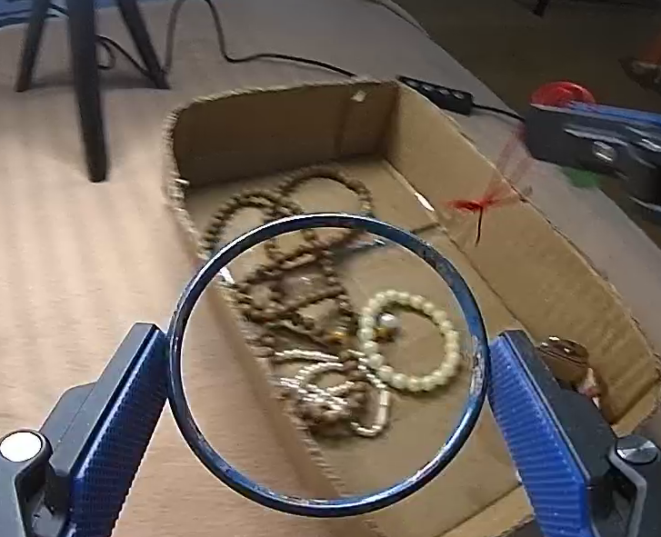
The z-distance from the camera to point [395, 273] is 0.323m.
The z-distance from the camera to point [164, 340] is 0.115m.
The z-distance from the camera to point [146, 359] is 0.105m.
